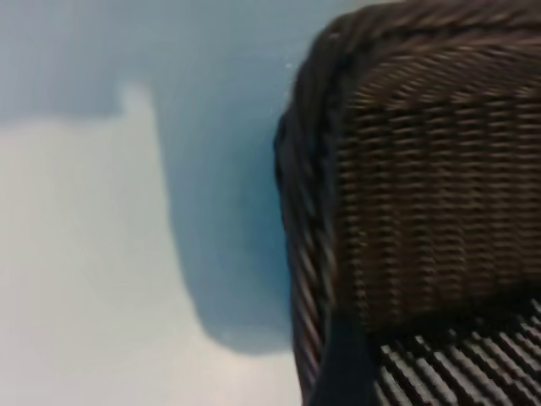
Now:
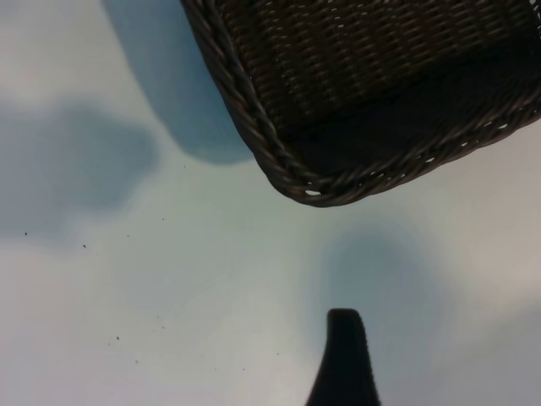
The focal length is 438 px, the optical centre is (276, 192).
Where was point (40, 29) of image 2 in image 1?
[36, 153]
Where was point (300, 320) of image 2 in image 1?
out of view
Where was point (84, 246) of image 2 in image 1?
out of view
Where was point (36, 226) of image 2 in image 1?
out of view
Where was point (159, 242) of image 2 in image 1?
out of view
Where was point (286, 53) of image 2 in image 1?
[364, 260]
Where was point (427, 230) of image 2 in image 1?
out of view
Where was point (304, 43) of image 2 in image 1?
[390, 251]
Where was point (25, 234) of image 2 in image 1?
out of view
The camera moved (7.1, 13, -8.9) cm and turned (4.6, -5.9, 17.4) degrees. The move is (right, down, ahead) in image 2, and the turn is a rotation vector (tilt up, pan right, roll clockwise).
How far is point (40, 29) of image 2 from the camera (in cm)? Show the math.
Match in image 1: (36, 153)
Lens distortion: small
With the camera's turn undone = (36, 153) rotated by (-4.6, 5.9, -17.4) degrees = (95, 252)
Disparity in y = 252 − 29 = 223 px
Pixels from centre = 252 − 192 = 60 px
Depth = (focal length × move down − pixels from centre × move ahead) / disparity = (438 × 13 − 60 × (-8.9)) / 223 = (5694 − (-534)) / 223 = 6228 / 223 = 27.9 cm
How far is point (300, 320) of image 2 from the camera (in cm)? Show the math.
Match in image 1: out of view, so can't triangulate
Estimated depth ≈ 30.9 cm
